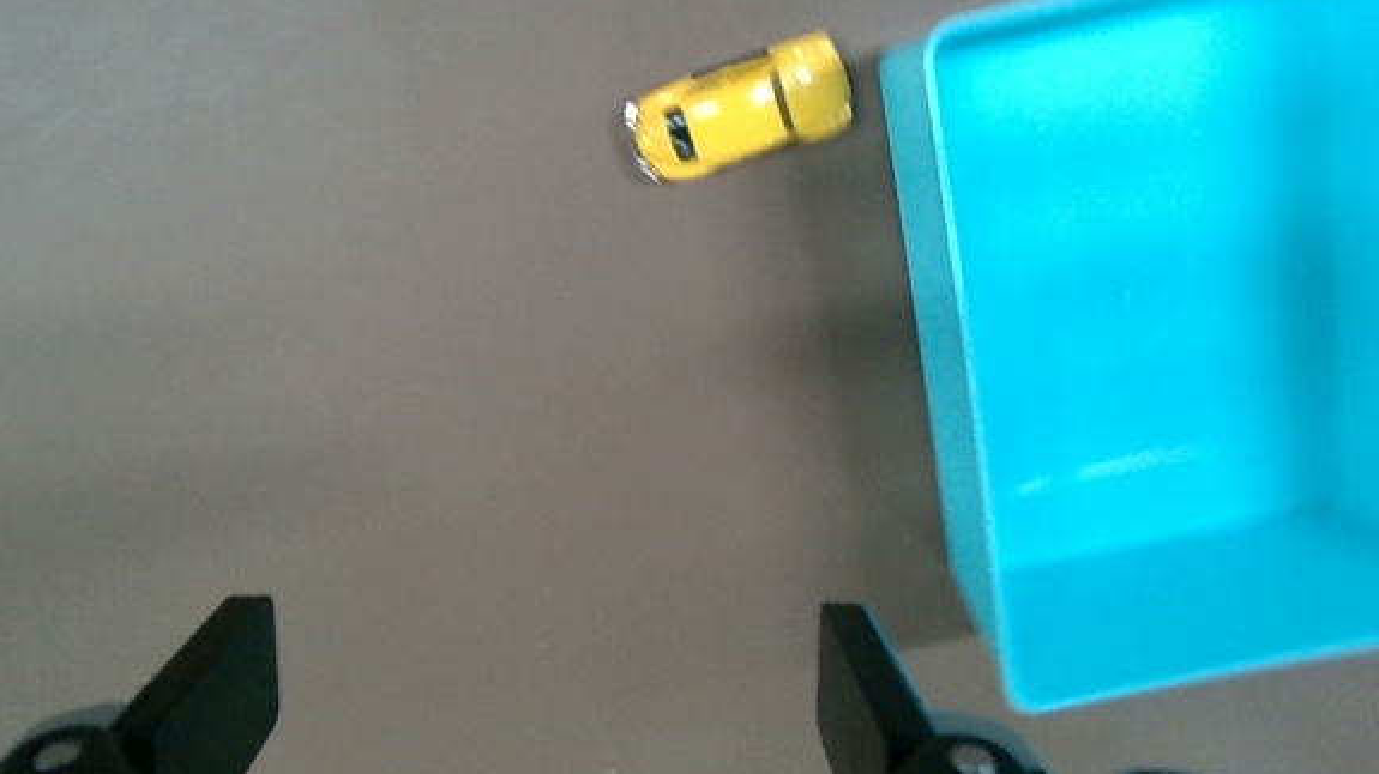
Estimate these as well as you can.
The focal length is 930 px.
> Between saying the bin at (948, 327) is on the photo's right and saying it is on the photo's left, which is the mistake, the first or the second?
the second
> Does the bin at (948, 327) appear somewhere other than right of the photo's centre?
no
